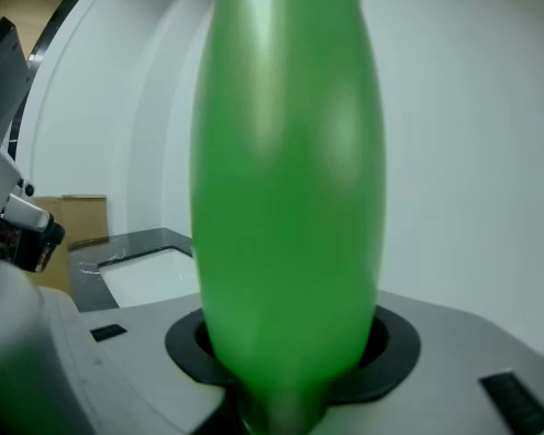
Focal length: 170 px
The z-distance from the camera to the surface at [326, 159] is 3.7 cm.
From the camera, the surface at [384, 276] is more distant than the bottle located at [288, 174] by 36.7 cm.
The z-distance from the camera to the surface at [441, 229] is 31.5 cm.
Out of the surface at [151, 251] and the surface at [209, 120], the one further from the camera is the surface at [151, 251].
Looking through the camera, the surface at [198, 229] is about 5.3 cm away.
